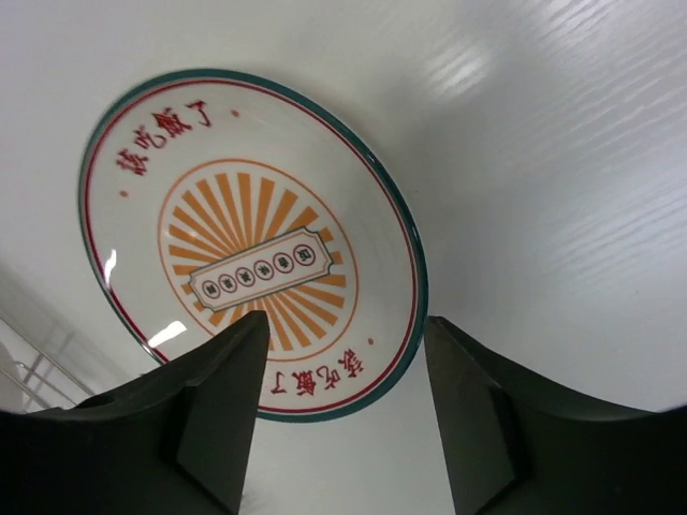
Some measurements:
left or right to line up w/ the plate near column 232, row 201? -> Left
how far ahead of the gripper tips is the plate near column 232, row 201 along its axis -> 9.3 centimeters
